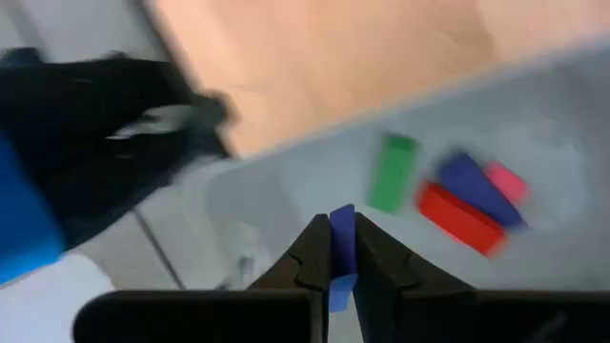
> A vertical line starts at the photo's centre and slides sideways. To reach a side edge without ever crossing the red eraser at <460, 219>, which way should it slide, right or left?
Left
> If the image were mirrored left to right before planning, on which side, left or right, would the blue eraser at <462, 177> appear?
Left
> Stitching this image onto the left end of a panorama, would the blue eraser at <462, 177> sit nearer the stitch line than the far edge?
Yes
